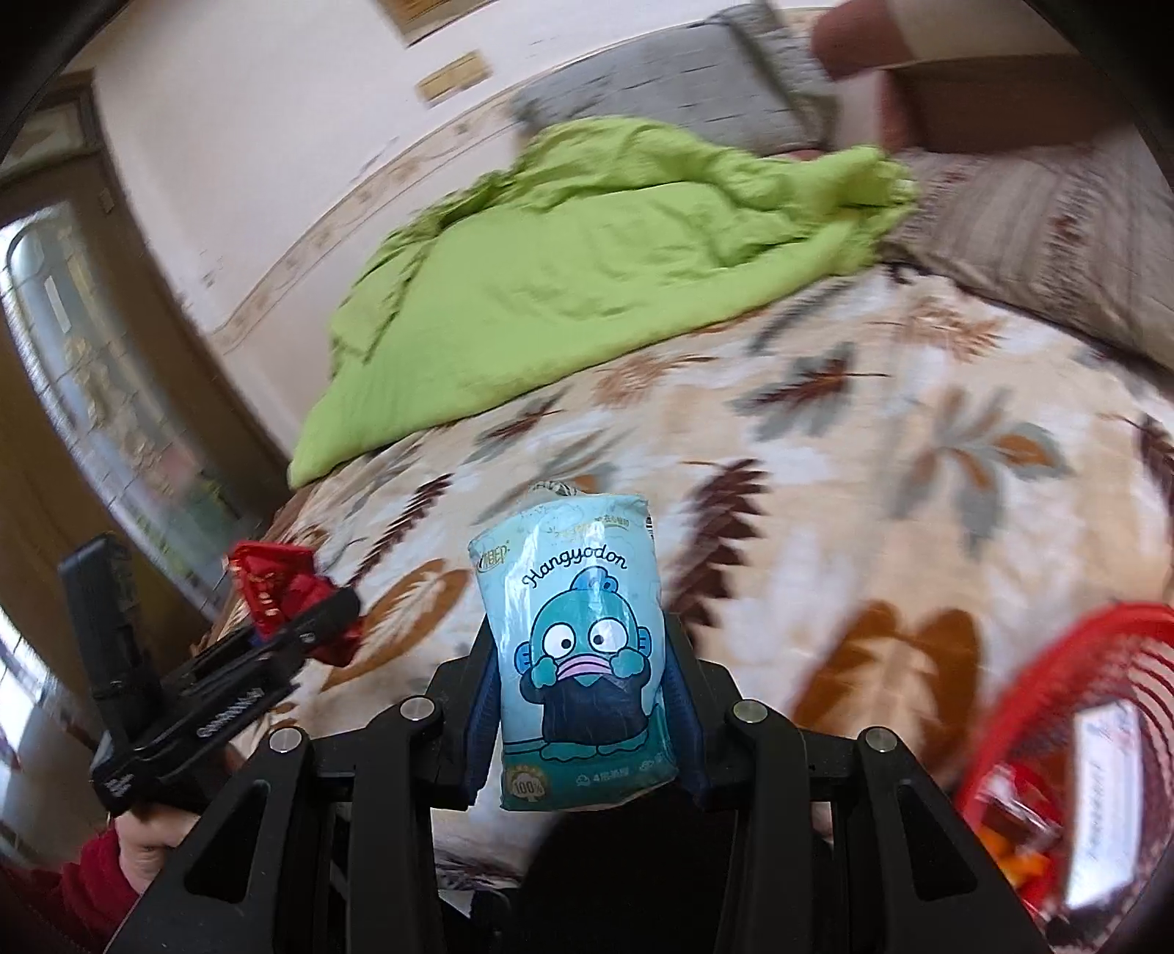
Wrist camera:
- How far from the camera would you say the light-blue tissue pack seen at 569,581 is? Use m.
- Looks like 0.102 m.
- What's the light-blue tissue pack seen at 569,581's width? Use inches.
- It's about 1.5 in across.
